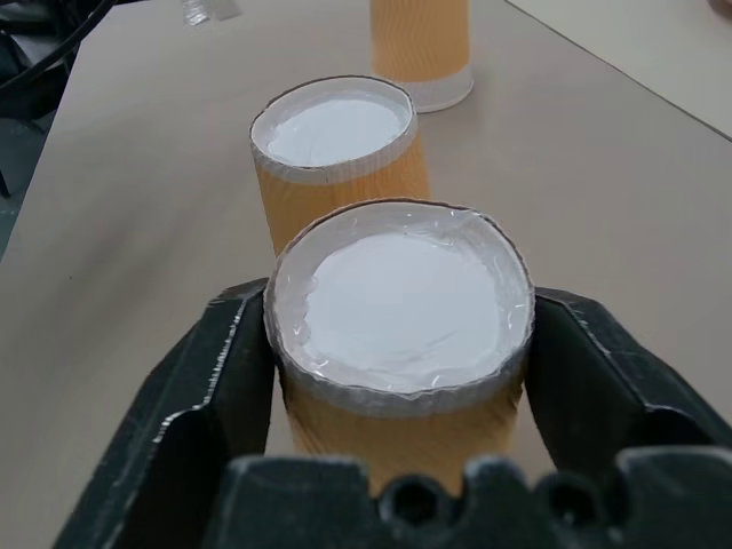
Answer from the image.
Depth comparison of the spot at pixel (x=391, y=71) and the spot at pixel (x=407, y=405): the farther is the spot at pixel (x=391, y=71).
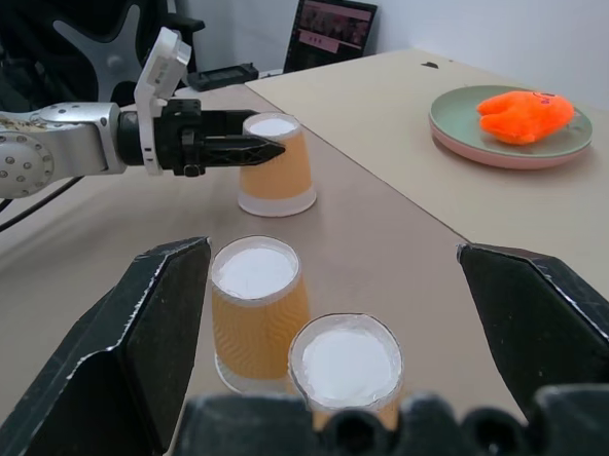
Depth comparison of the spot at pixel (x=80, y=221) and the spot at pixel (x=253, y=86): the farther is the spot at pixel (x=253, y=86).
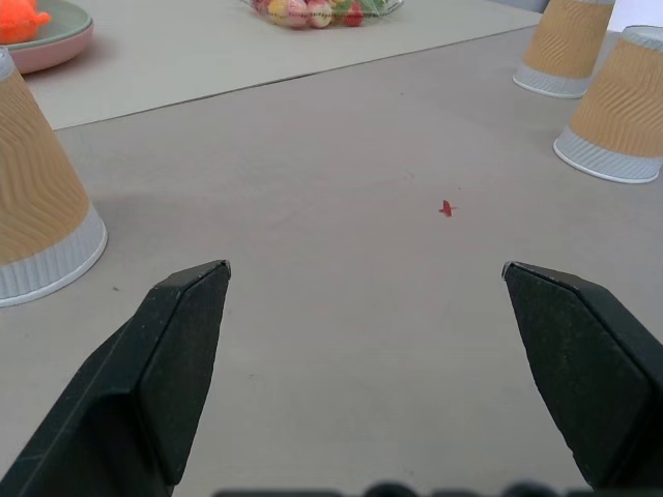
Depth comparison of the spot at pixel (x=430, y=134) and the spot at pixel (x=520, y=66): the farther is the spot at pixel (x=520, y=66).
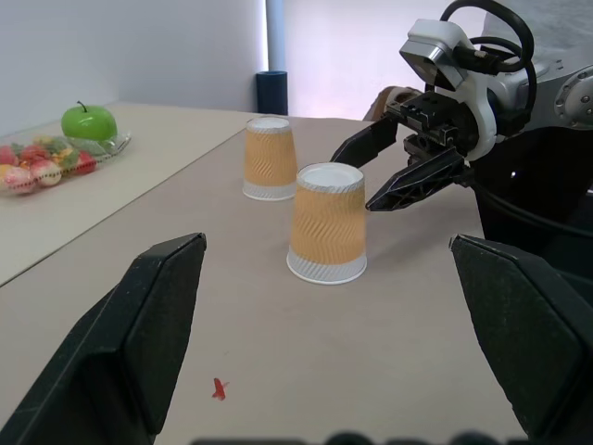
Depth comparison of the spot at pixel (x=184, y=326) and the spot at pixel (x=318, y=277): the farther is the spot at pixel (x=318, y=277).
